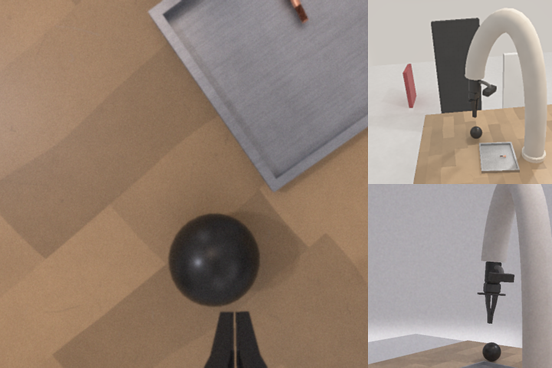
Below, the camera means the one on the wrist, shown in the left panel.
range to the ball near [214, 260] from gripper tips: 61 millimetres
the bolt near [299, 11] forward offset from the gripper tips along the tool axis: 105 millimetres
the tray near [308, 68] left/right of gripper: Right
